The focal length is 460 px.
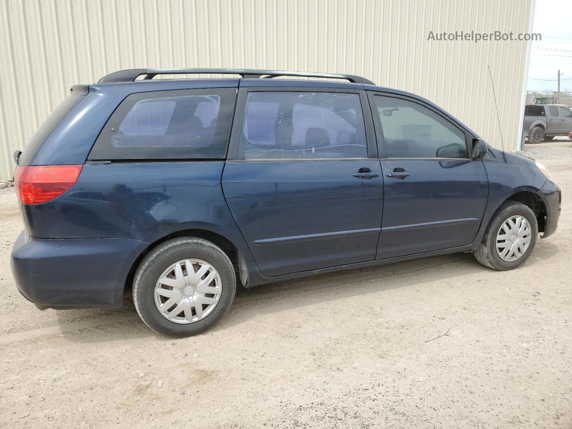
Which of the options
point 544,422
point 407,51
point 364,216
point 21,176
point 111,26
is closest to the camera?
point 544,422

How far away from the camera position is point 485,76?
12938 mm

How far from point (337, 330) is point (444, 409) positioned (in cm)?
95

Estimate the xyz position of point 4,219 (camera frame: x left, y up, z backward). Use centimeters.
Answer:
(382, -6, -617)

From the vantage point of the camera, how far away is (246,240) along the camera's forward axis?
310 centimetres

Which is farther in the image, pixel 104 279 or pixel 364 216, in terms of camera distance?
pixel 364 216

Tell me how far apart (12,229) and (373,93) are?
4716 mm

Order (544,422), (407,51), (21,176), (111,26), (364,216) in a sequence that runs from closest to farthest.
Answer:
(544,422) < (21,176) < (364,216) < (111,26) < (407,51)

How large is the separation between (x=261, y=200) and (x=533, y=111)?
803 inches

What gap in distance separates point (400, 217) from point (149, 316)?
199 cm

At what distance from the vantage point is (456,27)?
12.5 metres

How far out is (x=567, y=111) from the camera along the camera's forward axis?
20250 mm

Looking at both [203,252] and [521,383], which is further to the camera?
[203,252]

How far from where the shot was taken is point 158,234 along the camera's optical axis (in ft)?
9.29

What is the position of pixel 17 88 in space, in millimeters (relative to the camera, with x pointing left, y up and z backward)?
(4869, 2282, -8258)

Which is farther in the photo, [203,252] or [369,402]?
[203,252]

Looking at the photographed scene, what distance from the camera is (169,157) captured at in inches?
114

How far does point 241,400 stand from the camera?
2.38 m

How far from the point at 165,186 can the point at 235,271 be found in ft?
3.60

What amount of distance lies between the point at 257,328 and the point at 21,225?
4.25 m

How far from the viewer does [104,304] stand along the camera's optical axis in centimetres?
287

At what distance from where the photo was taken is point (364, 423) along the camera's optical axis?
2197 millimetres

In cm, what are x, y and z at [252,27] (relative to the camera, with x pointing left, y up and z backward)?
(72, 400, -973)
